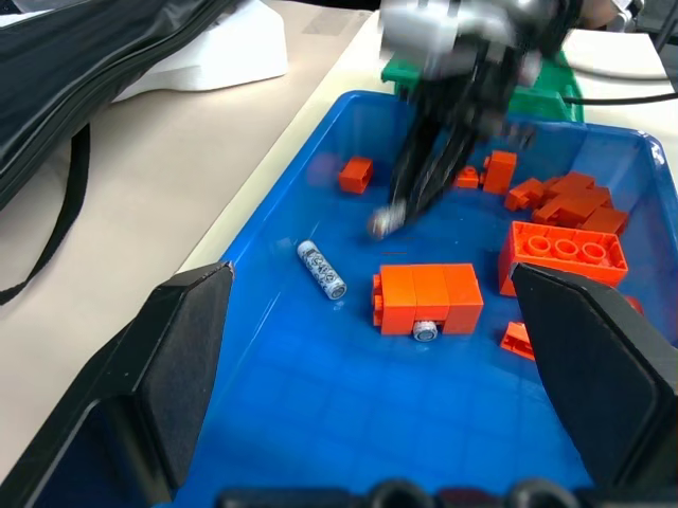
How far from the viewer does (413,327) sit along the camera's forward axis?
0.782 feet

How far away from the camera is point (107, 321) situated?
0.869ft

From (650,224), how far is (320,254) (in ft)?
0.653

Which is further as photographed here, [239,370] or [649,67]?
[649,67]

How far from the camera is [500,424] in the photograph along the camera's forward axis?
21.1 centimetres

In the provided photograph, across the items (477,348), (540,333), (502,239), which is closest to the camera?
(540,333)

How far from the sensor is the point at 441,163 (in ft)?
0.841

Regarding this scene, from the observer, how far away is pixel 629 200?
0.280 meters

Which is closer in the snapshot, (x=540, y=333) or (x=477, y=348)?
(x=540, y=333)

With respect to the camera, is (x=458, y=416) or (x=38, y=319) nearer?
(x=458, y=416)

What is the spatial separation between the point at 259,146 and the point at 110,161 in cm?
13.6

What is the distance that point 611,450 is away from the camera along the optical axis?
2.65 inches

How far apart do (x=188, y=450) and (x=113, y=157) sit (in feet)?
1.264

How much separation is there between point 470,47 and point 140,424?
8.76 inches

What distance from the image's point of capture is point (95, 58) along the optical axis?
308 millimetres

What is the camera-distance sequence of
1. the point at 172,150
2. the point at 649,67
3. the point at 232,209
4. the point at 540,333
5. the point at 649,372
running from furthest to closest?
the point at 649,67 > the point at 172,150 > the point at 232,209 > the point at 540,333 > the point at 649,372

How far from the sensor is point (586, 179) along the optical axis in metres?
0.295

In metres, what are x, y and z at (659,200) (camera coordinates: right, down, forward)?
(0.189, -0.035, 0.244)

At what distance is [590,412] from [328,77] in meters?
0.487

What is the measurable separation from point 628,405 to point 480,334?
0.186 meters

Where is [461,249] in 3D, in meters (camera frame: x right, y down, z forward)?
(0.085, -0.007, 0.289)

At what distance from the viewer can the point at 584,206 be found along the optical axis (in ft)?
0.897

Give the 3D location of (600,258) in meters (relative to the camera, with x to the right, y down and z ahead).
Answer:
(0.145, 0.000, 0.230)
